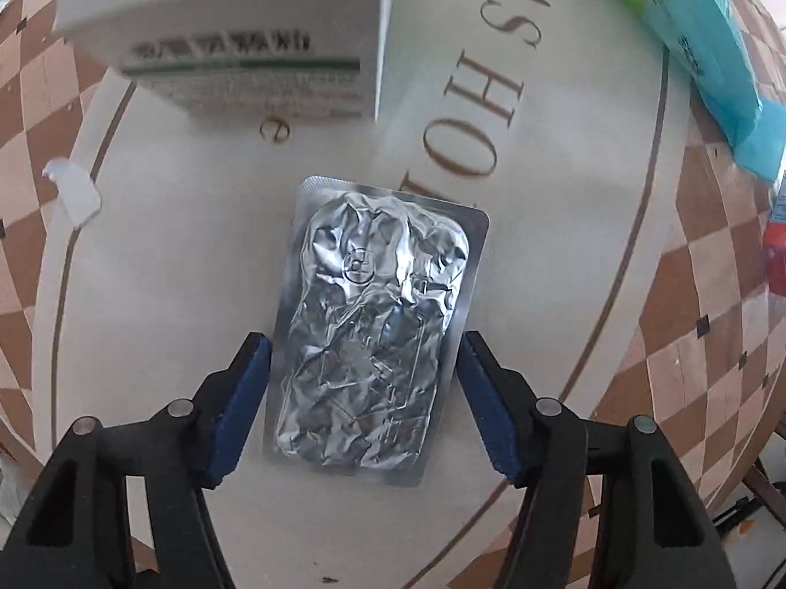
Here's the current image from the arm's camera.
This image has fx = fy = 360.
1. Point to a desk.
<175, 314>
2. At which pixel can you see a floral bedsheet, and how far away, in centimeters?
I'd need a view that shows the floral bedsheet, and this one doesn't.
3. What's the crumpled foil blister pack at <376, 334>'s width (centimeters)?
5.4 cm.
